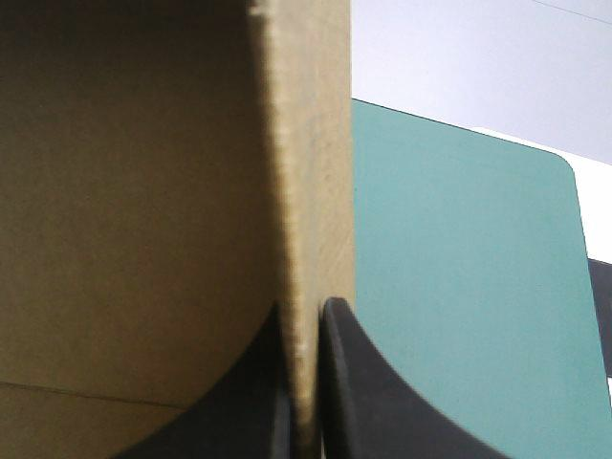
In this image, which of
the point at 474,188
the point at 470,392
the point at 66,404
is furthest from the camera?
the point at 474,188

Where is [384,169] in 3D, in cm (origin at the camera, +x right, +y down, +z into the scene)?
(9.8, -4.6, 57.6)

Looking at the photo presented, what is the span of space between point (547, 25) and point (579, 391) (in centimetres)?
58.1

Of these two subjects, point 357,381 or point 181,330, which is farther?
point 181,330

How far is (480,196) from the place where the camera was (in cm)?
59.0

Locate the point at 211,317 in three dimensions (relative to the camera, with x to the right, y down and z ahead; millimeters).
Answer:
(-36, 42, 181)

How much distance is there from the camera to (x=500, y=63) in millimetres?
716

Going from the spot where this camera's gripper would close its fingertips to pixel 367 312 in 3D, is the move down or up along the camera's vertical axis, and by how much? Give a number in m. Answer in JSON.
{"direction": "down", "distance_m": 0.076}

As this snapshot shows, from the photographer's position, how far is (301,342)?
8.5 centimetres

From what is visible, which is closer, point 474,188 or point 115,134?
point 115,134

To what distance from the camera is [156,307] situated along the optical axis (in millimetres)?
183

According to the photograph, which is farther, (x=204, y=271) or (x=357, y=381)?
(x=204, y=271)

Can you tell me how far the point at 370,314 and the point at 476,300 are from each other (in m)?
0.127

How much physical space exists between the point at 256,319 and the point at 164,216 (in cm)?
5.2

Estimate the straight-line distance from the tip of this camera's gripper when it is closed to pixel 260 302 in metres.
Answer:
0.059

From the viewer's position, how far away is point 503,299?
53.2 cm

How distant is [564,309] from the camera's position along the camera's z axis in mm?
544

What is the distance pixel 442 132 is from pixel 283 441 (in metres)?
0.605

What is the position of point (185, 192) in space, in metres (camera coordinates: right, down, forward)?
(-0.043, -0.005, 0.170)

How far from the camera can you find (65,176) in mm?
175

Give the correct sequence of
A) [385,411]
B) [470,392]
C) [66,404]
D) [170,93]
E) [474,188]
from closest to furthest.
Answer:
[385,411] → [170,93] → [66,404] → [470,392] → [474,188]

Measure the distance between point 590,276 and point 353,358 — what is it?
59.2cm

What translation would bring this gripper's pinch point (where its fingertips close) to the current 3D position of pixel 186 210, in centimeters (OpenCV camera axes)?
(-4.4, -3.1, 4.9)

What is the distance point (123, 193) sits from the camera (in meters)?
0.174

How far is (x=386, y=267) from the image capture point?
516 millimetres

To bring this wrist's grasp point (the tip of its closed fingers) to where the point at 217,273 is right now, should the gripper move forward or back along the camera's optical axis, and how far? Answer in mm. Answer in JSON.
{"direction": "forward", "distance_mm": 54}

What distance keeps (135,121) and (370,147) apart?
0.446m
